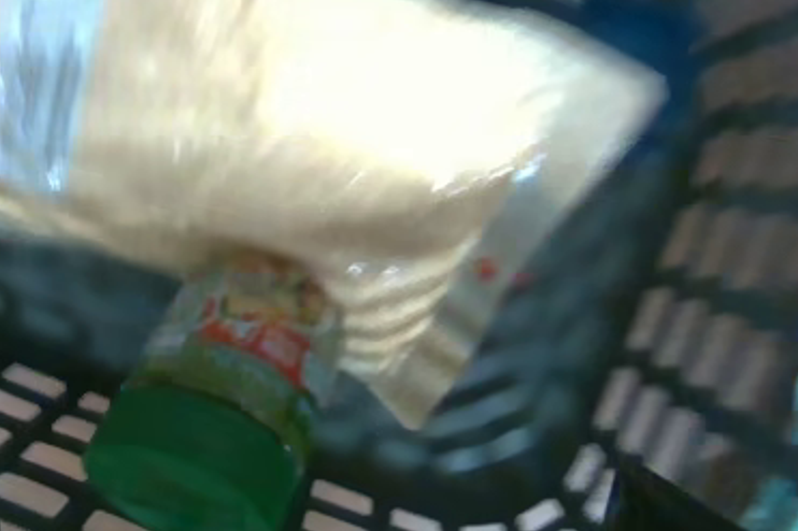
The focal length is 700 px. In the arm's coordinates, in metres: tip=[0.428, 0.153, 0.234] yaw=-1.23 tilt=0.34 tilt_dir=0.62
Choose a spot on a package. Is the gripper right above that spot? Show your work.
Package: pixel (192, 89)
Spot straight below the gripper: (347, 305)
Offset right in the picture ≈ -0.050 m
Offset up in the picture ≈ 0.073 m
Picture right, in the arm's axes = (cos(yaw), sin(yaw)) = (cos(-1.23), sin(-1.23)) = (0.334, -0.942)
Picture up, in the arm's axes = (-sin(yaw), cos(yaw)) = (0.942, 0.334)
Move = offset right · picture right + offset up · picture up = -0.050 · (0.334, -0.942) + 0.073 · (0.942, 0.334) = (0.052, 0.071) m
Goal = tip + move = (0.428, 0.153) + (0.052, 0.071) = (0.480, 0.224) m
Length of the move = √(0.052² + 0.071²) = 0.088 m
Lined up (within 0.02 m)? 0.088 ≥ 0.02, so no
